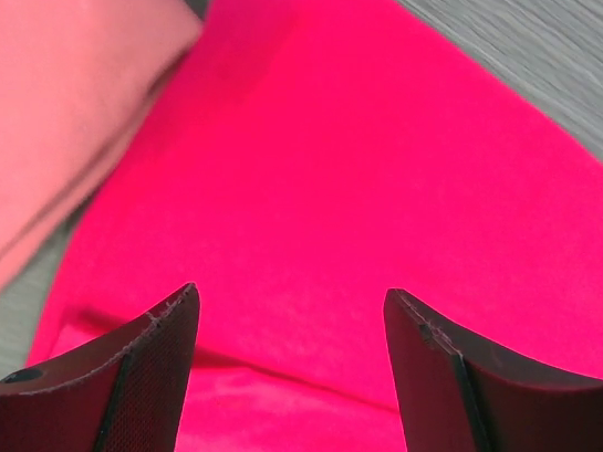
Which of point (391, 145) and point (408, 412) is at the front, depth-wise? point (408, 412)
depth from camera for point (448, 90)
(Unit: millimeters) 226
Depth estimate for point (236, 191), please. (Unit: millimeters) 230
